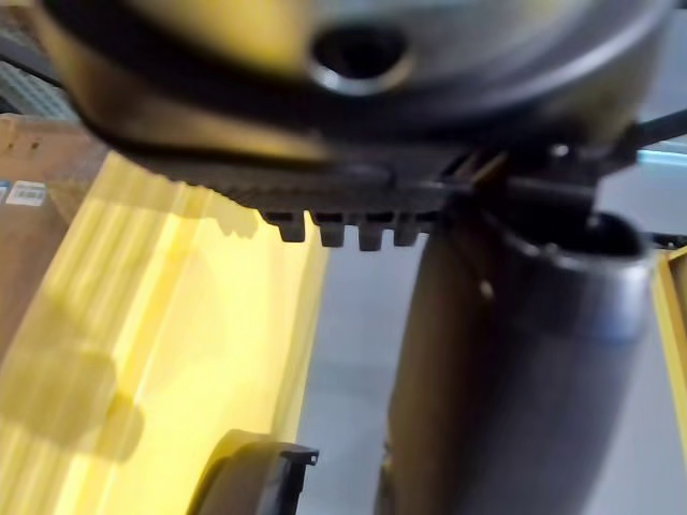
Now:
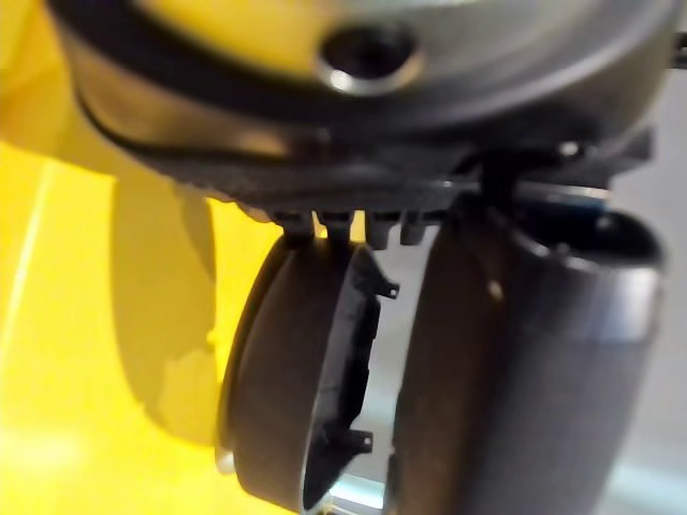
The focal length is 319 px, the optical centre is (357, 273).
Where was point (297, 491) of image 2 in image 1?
out of view
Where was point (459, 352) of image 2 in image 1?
on the gripper
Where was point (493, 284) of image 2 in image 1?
on the gripper
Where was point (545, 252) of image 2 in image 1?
on the gripper
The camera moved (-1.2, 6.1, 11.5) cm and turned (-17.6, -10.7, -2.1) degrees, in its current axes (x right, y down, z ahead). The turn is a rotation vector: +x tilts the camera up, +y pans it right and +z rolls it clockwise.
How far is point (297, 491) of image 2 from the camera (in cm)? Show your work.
Same point in image 1: out of view, so can't triangulate
Depth by eye ≈ 13.0 cm
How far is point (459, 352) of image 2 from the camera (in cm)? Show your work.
Same point in image 1: it moves with the camera, so can't triangulate
Depth by eye ≈ 5.4 cm
